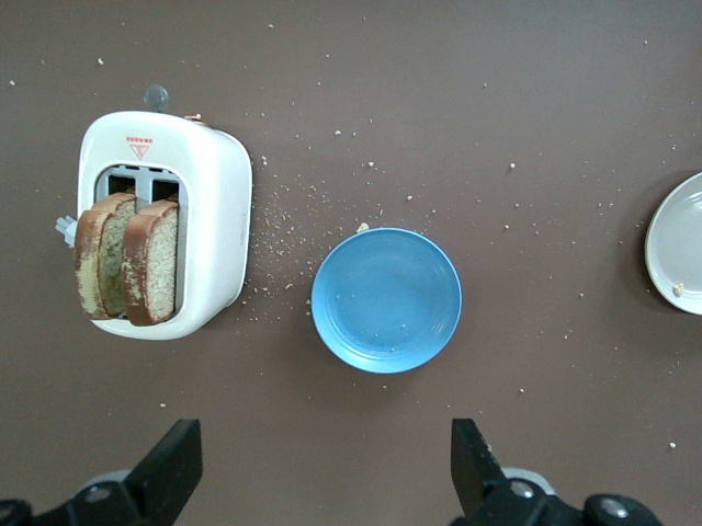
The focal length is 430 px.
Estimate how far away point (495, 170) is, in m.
0.550
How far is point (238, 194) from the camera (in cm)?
48.1
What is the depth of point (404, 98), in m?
0.533
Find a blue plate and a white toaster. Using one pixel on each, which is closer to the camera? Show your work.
Blue plate: pixel (386, 299), depth ≈ 57.4 cm
White toaster: pixel (214, 208), depth ≈ 41.2 cm
Depths: 41.2 < 57.4
Closer: white toaster
